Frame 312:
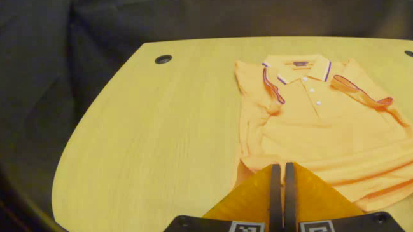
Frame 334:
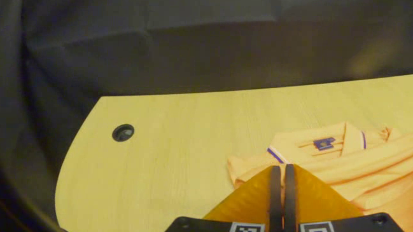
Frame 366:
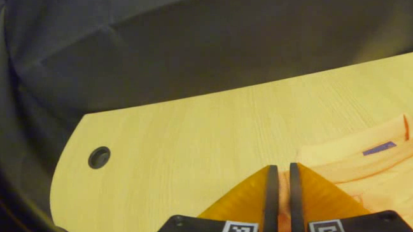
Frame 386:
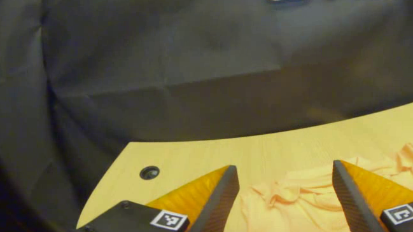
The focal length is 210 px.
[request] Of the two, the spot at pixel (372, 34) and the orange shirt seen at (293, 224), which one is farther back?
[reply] spot at pixel (372, 34)
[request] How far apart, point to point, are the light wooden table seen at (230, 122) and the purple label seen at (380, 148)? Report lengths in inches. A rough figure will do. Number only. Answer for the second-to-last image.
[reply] 8
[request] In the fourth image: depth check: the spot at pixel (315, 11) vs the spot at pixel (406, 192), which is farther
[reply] spot at pixel (315, 11)
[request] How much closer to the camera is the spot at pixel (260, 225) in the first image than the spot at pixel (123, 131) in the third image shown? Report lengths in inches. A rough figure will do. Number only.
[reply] 11
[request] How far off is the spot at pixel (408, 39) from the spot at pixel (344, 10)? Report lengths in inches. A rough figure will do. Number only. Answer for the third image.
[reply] 7
